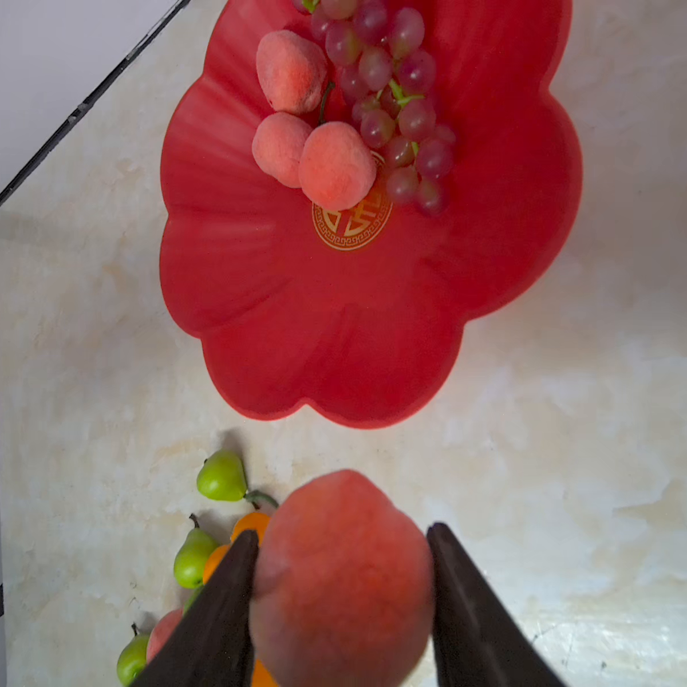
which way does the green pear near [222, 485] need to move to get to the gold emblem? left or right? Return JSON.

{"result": "right"}

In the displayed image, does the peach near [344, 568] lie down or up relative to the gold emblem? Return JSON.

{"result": "down"}

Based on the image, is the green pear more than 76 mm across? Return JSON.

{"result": false}

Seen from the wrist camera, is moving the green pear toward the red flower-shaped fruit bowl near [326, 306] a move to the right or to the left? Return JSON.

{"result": "right"}

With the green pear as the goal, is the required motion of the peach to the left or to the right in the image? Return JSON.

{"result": "left"}

